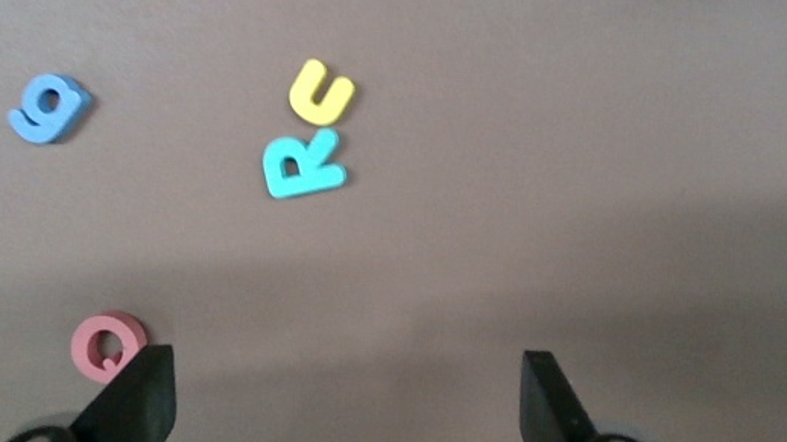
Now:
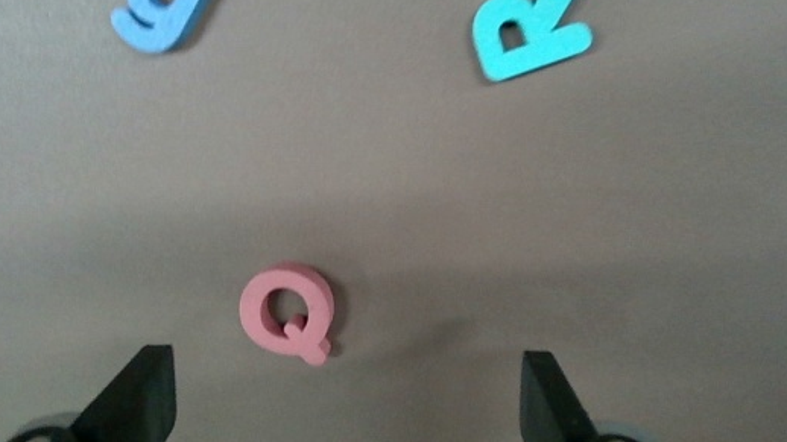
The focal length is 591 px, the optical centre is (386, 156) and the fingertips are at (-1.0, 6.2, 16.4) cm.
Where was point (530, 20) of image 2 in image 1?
[303, 158]
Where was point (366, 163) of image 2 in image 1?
[182, 243]
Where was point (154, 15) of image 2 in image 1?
[40, 117]
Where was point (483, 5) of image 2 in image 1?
[271, 143]
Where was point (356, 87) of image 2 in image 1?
[180, 188]
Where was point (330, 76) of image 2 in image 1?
[163, 178]
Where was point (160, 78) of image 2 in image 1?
[40, 161]
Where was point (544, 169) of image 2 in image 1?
[309, 263]
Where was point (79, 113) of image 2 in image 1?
out of view
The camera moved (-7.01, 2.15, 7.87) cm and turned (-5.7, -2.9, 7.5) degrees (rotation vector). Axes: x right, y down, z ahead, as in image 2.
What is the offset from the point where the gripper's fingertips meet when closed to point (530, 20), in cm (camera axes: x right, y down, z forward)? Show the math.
In image 1: (303, 158)
Lens distortion: small
Corrected for the turn = (303, 158) rotated by (5.7, 2.9, -7.5) degrees = (330, 108)
Shift in x = 330 - 530 = -200 px
Pixels from centre = 330 - 386 = -56 px
Depth = (focal length * move right - pixels from centre * move ahead) / shift = (591 * (-7.01) - (-56) * 7.87) / (-200) = (-4142.91 - (-440.72)) / (-200) = -3702.19 / (-200) = 18.5 cm
Right of the camera = (x - centre x) * depth / focal length = (530 - 386) * 18.5 / 591 = 4.5 cm
Down from the camera = (y - centre y) * depth / focal length = (20 - 156) * 18.5 / 591 = -4.3 cm
From the fingertips = (right, down, depth) - fingertips = (4.5, -4.3, 18.5) - (-1.0, 6.2, 16.4) = (5.5, -10.5, 2.1) cm
Is that point where the fingertips would close? no
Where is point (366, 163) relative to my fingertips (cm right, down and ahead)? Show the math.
In image 1: (182, 243)
Lens distortion: small
Corrected for the turn = (182, 243) rotated by (5.7, 2.9, -7.5) degrees = (226, 206)
Shift in x = 226 - 366 = -140 px
Pixels from centre = 226 - 386 = -160 px
Depth = (focal length * move right - pixels from centre * move ahead) / shift = (591 * (-7.01) - (-160) * 7.87) / (-140) = (-4142.91 - (-1259.2)) / (-140) = -2883.71 / (-140) = 20.6 cm
Right of the camera = (x - centre x) * depth / focal length = (366 - 386) * 20.6 / 591 = -0.7 cm
Down from the camera = (y - centre y) * depth / focal length = (163 - 156) * 20.6 / 591 = 0.2 cm
From the fingertips = (right, down, depth) - fingertips = (-0.7, 0.2, 20.6) - (-1.0, 6.2, 16.4) = (0.3, -6.0, 4.2) cm
Is that point where the fingertips would close? no
